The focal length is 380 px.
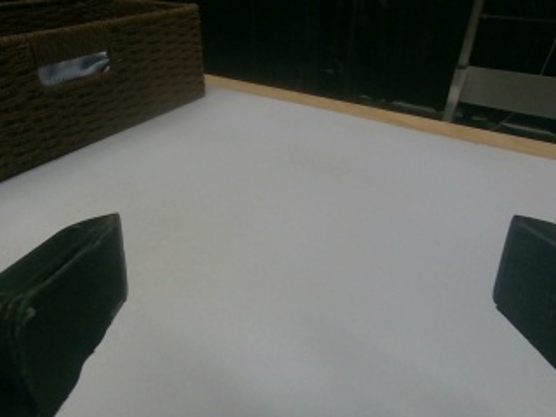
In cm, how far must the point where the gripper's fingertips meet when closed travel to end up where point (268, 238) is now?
17.4

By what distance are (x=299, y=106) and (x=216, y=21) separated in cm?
172.5

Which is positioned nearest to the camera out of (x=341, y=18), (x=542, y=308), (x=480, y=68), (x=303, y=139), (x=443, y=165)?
(x=542, y=308)

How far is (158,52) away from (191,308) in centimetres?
34.9

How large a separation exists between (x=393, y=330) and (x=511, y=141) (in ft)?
1.22

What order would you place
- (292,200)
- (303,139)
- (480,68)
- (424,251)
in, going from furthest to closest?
(480,68), (303,139), (292,200), (424,251)

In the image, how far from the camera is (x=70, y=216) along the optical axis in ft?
1.01

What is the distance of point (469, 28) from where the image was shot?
148.2cm

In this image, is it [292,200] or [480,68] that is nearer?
[292,200]

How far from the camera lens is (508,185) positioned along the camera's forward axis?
34.6 cm

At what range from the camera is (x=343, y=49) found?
1929mm

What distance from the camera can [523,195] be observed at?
332 mm

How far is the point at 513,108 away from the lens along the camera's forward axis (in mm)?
1562

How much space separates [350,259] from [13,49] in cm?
33.9

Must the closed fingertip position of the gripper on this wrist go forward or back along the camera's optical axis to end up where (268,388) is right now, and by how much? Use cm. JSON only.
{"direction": "forward", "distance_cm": 7.8}

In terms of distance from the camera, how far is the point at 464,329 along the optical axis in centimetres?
21.8

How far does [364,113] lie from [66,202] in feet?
1.32

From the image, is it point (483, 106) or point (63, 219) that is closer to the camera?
point (63, 219)

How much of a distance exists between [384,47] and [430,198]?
6.025ft

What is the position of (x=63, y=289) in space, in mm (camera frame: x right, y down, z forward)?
(-36, 14, 62)

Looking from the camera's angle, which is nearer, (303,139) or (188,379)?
(188,379)

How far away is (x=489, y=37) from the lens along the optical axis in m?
1.58

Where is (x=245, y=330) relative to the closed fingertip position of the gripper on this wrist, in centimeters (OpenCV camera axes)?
(-2.5, 6.5, 10.6)

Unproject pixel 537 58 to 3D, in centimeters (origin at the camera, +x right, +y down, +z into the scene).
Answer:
(106.3, -61.6, 155.6)

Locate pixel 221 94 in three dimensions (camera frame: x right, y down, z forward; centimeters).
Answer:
(-8.4, -16.8, 55.5)

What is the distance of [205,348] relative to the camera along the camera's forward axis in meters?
0.21

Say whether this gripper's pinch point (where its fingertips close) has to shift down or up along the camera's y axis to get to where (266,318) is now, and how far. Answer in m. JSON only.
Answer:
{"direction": "down", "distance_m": 0.059}
